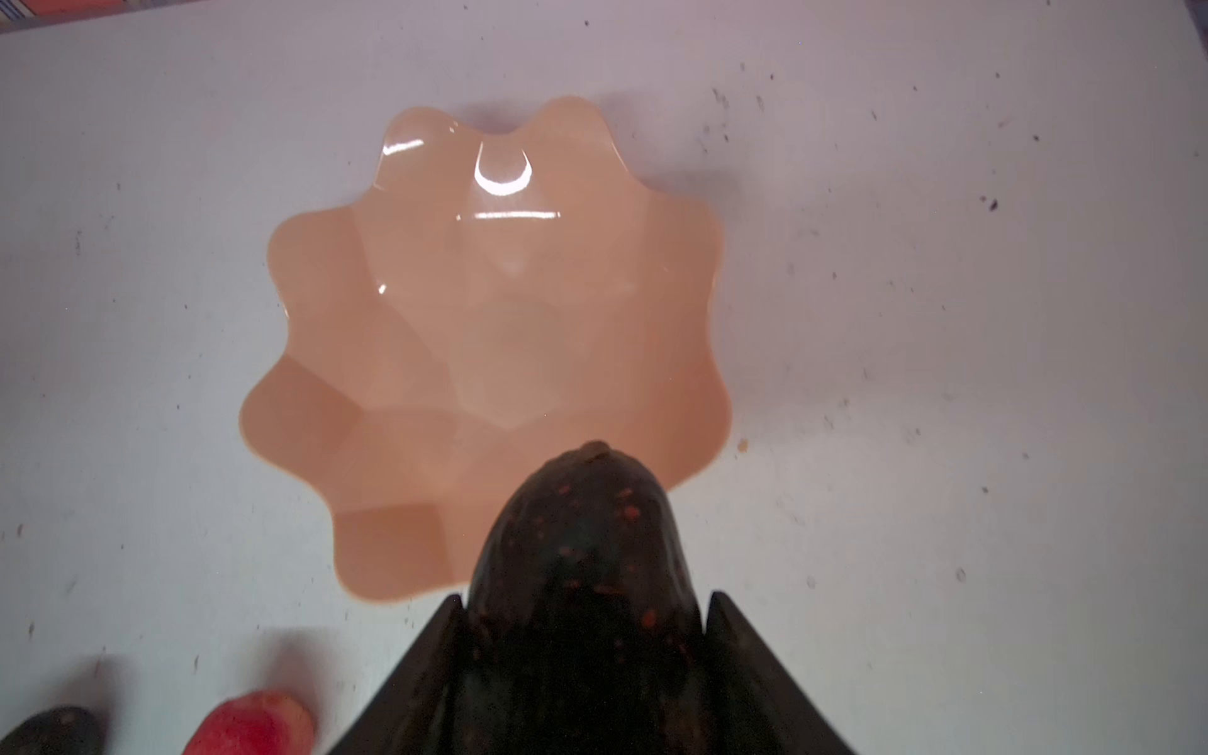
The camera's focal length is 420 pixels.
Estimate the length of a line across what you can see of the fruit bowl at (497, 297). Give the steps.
Physical span ≈ 25.2 cm
Opposite edges: (243, 433), (715, 219)
Span in pixels = √((715 − 243)² + (433 − 219)²) = 518 px
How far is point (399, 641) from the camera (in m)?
0.250
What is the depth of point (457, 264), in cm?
27.3
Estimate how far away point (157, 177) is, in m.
0.333
